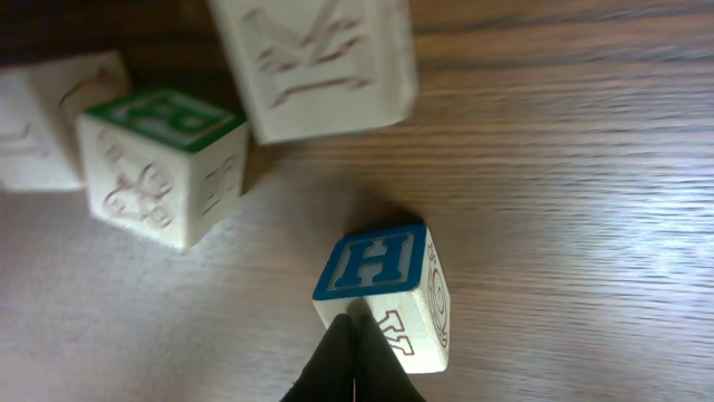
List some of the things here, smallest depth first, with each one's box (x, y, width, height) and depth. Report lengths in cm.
white wooden block: [212, 0, 205, 143], 7.2 cm
white wooden block: [79, 87, 169, 162], 8.4 cm
white wooden block: [0, 52, 131, 140], 8.5 cm
white wooden block: [313, 224, 138, 149], 9.4 cm

